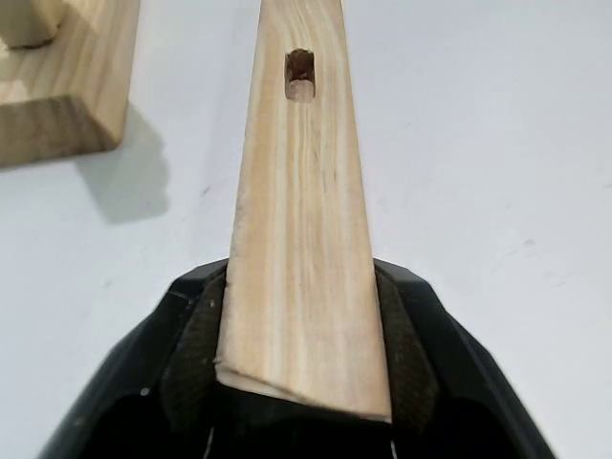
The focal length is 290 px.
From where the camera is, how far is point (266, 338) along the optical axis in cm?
7.4

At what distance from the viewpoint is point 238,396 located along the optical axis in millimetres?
70

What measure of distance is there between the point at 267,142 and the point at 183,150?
2.15 inches

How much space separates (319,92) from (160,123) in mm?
83

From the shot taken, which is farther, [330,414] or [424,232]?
[424,232]

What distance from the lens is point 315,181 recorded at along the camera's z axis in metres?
0.10

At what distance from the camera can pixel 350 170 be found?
0.332 feet

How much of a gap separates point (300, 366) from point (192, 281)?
34 millimetres

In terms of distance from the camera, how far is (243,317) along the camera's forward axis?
0.08 metres

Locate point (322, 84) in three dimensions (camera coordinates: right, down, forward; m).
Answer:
(0.007, -0.064, 0.116)

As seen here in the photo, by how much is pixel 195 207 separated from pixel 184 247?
19 mm

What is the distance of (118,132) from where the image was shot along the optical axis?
13.9 centimetres

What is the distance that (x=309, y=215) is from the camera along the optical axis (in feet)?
0.30

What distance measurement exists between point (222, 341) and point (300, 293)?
0.02 m

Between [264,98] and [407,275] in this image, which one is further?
[264,98]

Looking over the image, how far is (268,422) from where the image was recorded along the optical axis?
0.223ft

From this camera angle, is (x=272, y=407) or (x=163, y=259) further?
(x=163, y=259)

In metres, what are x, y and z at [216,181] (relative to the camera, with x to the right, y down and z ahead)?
(-0.040, -0.028, 0.128)

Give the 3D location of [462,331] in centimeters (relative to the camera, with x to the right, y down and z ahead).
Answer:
(3.3, 1.9, 6.2)

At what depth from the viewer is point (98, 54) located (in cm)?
13.5

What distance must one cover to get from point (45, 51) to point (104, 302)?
12.3 cm
